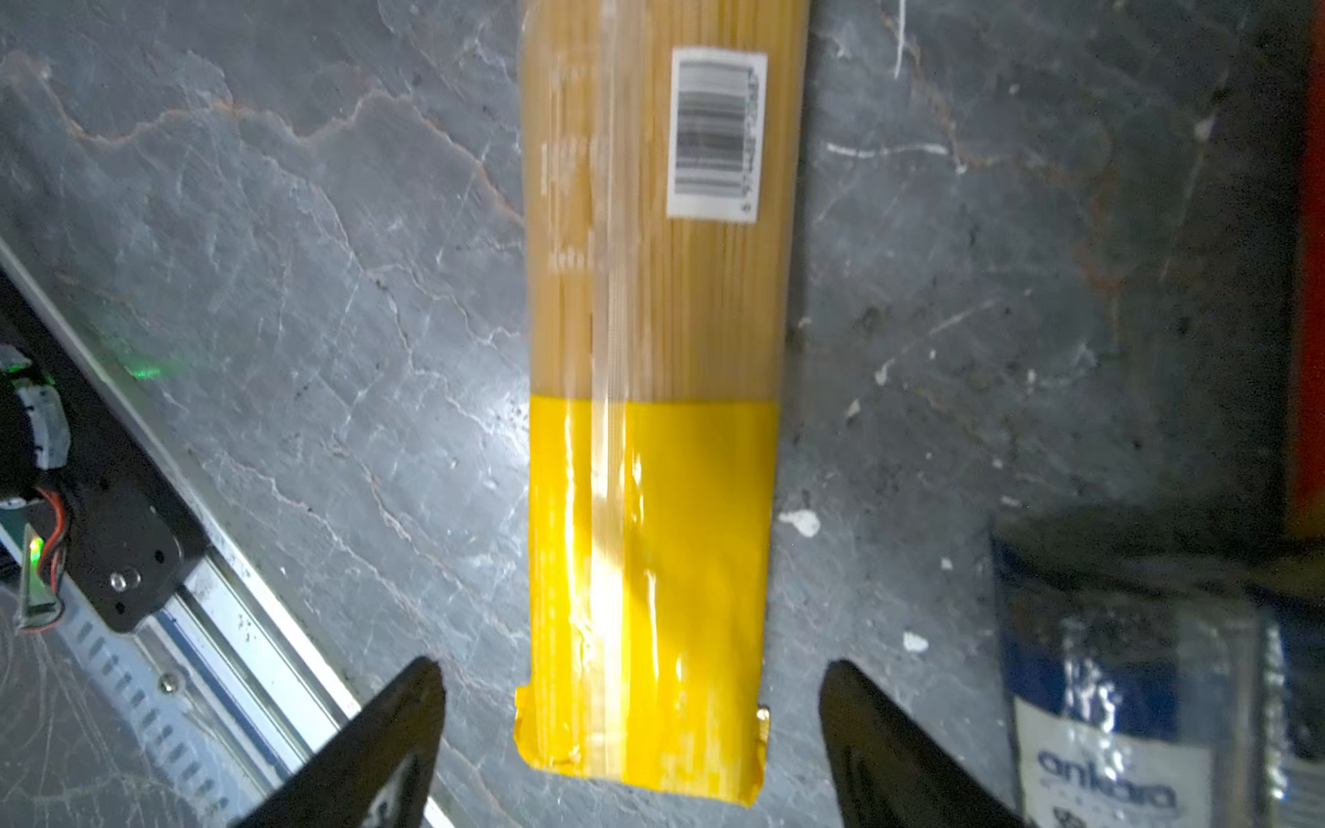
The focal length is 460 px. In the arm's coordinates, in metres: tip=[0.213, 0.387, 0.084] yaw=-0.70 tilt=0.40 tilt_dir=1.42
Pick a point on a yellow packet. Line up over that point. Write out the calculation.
Yellow packet: at (649, 573)
Going straight down, the gripper lands at: (662, 570)
Gap right in the picture ≈ -0.004 m
Gap up in the picture ≈ -0.002 m
Picture right, in the arm's axes = (cos(yaw), sin(yaw)) = (cos(-0.70), sin(-0.70)) = (0.765, -0.644)
Picture up, in the arm's axes = (-sin(yaw), cos(yaw)) = (0.644, 0.765)
Move = gap right · picture right + gap up · picture up = -0.004 · (0.765, -0.644) + (-0.002) · (0.644, 0.765) = (-0.004, 0.001) m
Goal = tip + move = (0.213, 0.387) + (-0.004, 0.001) = (0.209, 0.388) m
Distance to move = √((-0.004)² + 0.001²) = 0.004 m
Already lined up (within 0.02 m)? 0.004 < 0.02, so yes
